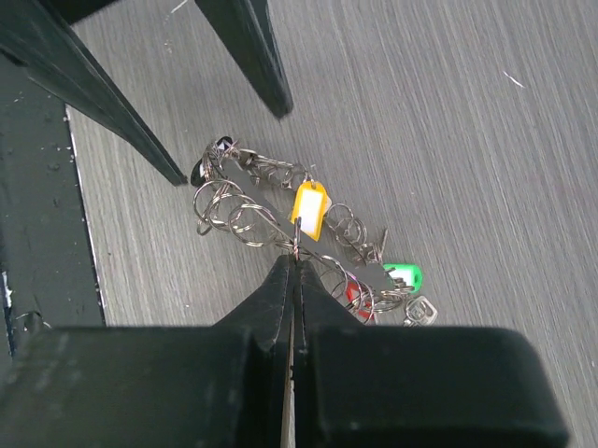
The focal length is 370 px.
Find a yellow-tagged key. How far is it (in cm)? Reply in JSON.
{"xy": [310, 200], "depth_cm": 25.8}
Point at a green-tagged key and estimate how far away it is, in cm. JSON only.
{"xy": [409, 273], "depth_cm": 27.9}
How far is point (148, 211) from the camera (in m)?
0.269
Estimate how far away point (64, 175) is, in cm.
26.4
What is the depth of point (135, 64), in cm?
28.0
